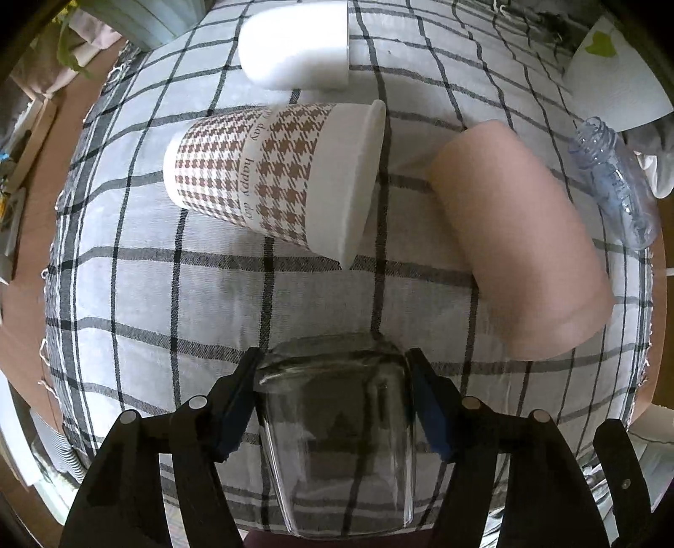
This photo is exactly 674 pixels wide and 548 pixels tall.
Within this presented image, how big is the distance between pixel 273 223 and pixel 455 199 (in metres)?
0.082

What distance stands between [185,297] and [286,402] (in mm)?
91

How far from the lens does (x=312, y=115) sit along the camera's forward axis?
75 millimetres

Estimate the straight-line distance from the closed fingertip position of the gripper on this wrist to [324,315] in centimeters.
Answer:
2.1

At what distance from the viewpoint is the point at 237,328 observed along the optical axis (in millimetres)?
136

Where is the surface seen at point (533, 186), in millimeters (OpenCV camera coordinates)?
(85, -42, 79)

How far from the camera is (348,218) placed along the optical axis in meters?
0.077

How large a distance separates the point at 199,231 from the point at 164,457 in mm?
168

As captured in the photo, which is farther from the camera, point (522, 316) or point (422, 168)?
point (422, 168)

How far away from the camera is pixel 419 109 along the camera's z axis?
141mm

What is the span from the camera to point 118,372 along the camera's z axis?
0.133 metres

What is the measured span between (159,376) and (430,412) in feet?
0.521

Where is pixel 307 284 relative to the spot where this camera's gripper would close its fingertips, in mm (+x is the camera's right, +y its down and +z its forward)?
(-14, -36, 7)

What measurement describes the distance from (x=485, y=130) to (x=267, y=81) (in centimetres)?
12.9

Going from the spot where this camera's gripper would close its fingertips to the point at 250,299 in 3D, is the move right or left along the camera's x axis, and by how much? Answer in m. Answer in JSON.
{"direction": "left", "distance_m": 0.045}

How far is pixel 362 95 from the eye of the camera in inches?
5.56

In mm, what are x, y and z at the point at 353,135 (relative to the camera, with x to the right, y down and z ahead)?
(6, -46, 70)

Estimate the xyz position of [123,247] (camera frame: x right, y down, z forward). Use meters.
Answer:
(-0.148, -0.028, 0.136)

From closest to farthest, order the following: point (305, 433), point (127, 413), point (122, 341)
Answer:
1. point (127, 413)
2. point (305, 433)
3. point (122, 341)

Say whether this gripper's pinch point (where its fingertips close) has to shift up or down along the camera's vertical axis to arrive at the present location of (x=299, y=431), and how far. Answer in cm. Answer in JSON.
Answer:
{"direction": "down", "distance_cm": 2.2}

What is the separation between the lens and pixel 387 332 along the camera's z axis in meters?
0.137

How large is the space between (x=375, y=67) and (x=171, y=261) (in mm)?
201

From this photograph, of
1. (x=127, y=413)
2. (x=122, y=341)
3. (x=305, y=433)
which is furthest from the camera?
(x=122, y=341)

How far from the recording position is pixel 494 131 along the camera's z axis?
84 millimetres

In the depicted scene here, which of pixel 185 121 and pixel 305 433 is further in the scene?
pixel 185 121

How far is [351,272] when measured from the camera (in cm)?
13.7

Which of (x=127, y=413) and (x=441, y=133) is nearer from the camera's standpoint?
(x=127, y=413)
